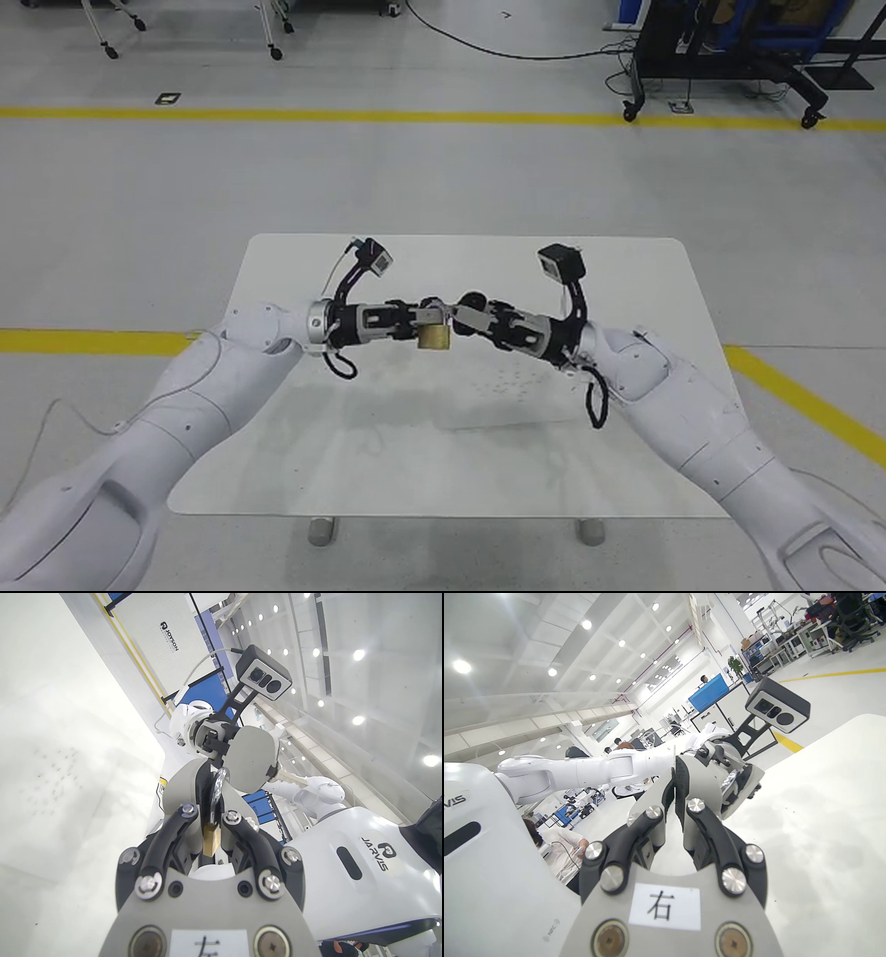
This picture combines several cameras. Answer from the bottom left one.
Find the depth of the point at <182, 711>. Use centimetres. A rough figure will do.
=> From the viewpoint of this photo, the point at <182, 711> is 33 centimetres away.
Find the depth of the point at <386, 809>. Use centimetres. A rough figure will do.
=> From the viewpoint of this photo, the point at <386, 809> is 504 centimetres away.
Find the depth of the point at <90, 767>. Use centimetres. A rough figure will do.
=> From the viewpoint of this photo, the point at <90, 767> is 33 centimetres away.
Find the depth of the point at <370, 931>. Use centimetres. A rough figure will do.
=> From the viewpoint of this photo, the point at <370, 931> is 29 centimetres away.
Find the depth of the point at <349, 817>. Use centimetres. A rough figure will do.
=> From the viewpoint of this photo, the point at <349, 817> is 40 centimetres away.
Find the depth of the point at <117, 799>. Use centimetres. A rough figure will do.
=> From the viewpoint of this photo, the point at <117, 799> is 37 centimetres away.
